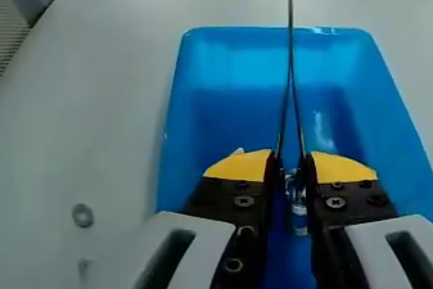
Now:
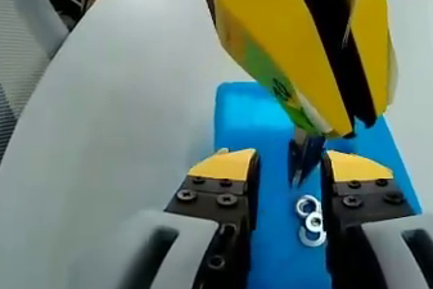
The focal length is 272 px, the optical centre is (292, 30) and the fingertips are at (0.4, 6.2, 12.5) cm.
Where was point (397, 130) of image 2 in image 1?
[404, 87]
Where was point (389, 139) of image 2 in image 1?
[396, 96]
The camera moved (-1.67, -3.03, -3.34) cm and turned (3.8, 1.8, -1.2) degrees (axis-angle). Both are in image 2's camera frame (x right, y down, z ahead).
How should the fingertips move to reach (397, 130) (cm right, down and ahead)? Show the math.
Match in image 1: (404, 87)
Lens distortion: too large to triangulate
Depth: about 24.1 cm
Right of the camera: about 10.4 cm
Down from the camera: about 9.8 cm
Offset = (right, down, depth) - fingertips = (10.4, 9.8, 24.1) - (0.4, 6.2, 12.5) = (10.0, 3.6, 11.6) cm
If I closed now, would that point be between the fingertips? no
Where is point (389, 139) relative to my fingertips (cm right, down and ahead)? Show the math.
Match in image 1: (396, 96)
Lens distortion: too large to triangulate
Depth: about 17.2 cm
Right of the camera: about 6.9 cm
Down from the camera: about 7.6 cm
Offset = (right, down, depth) - fingertips = (6.9, 7.6, 17.2) - (0.4, 6.2, 12.5) = (6.5, 1.4, 4.7) cm
If I closed now, would that point be between the fingertips? no
